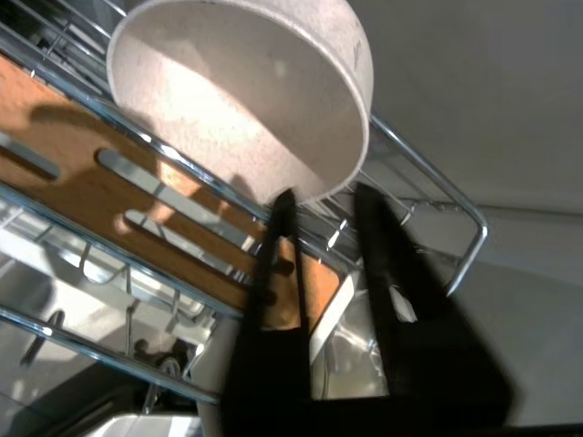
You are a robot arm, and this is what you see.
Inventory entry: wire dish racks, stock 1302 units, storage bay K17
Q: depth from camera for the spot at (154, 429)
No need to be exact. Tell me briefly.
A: 526 mm.
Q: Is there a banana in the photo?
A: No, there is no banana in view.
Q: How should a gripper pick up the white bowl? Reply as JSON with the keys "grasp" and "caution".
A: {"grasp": "pinch the rim with one finger inside and one outside", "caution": "grip gently and avoid catching the wires"}
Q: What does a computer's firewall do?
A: It filters network traffic to block connections that aren't allowed.
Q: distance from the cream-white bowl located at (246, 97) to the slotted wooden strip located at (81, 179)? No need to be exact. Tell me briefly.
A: Roughly 88 mm.
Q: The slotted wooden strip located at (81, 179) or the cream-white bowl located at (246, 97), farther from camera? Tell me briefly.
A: Farther: the cream-white bowl
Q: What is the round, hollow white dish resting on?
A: a metal wire rack
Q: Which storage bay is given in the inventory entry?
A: bay K17
